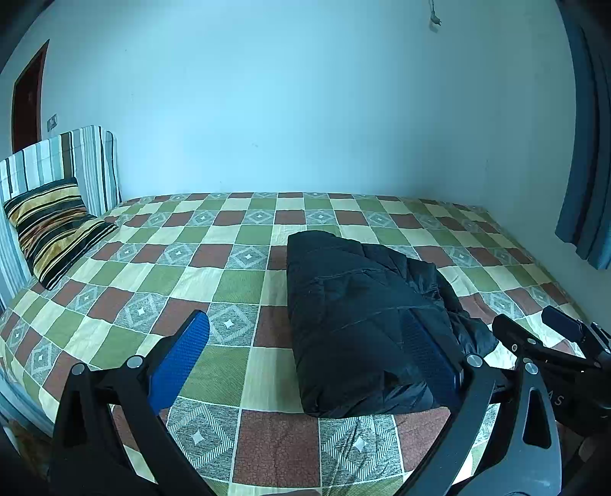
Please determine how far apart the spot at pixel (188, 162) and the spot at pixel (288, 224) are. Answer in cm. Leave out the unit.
57.8
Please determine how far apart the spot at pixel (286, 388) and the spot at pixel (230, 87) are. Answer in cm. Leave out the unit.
97.8
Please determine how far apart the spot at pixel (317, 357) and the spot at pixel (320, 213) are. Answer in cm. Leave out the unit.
57.2
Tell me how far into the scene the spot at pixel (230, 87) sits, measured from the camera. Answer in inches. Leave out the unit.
29.0
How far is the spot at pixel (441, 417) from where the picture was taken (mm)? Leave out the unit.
213
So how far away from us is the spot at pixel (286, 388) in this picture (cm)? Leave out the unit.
27.2
